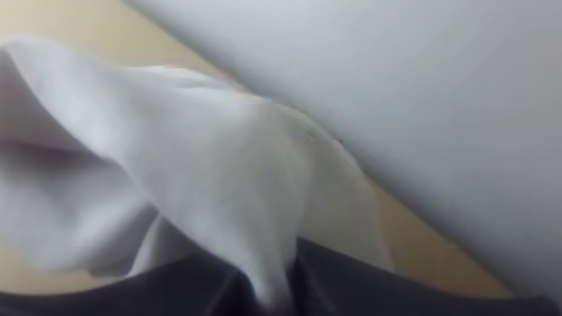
Does point 358,75 sit beyond the 10 in mark from the camera?
Answer:
yes
Tell me which of point 418,210 and point 450,257 sits nearer to the lens. Tell me briefly.
Answer:
Point 450,257 is nearer the lens.
Find the distance between point 287,91 and the camera. Tell me briefly.
Answer:
Approximately 22.7 in.
How far off is point 475,195 from whoever took this picture? Tell me briefly.
Answer:
Point 475,195 sits about 18.4 in away.
From the camera, how far is point 427,214? Tell me briefly.
Answer:
Looks like 20.7 in.
